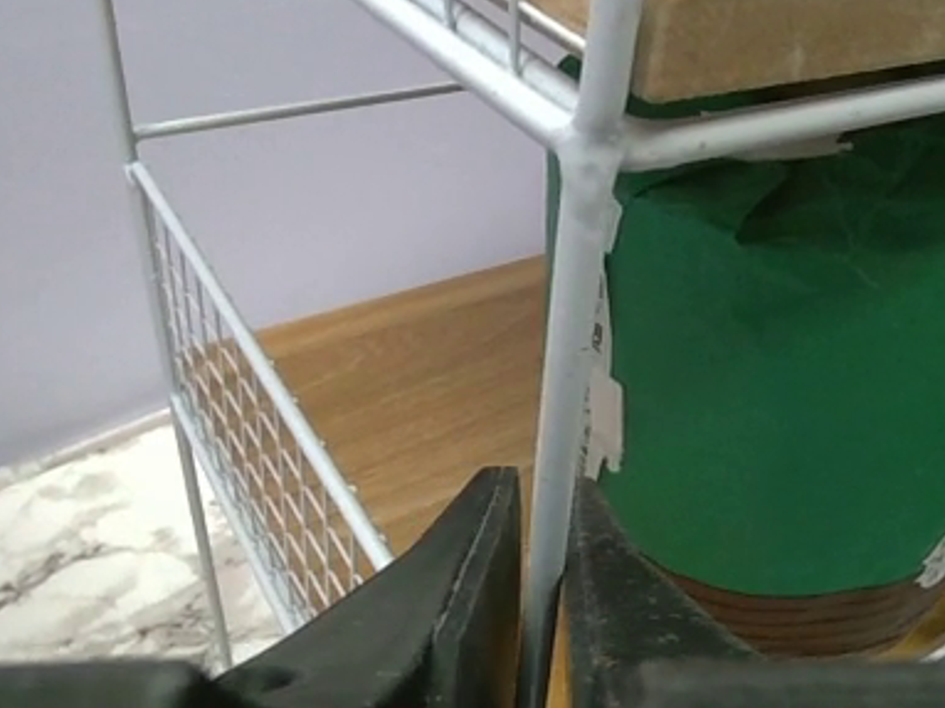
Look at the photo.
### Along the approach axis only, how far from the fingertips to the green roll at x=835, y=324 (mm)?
31

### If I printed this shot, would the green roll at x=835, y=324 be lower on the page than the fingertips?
no

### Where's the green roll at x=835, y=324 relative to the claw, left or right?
right

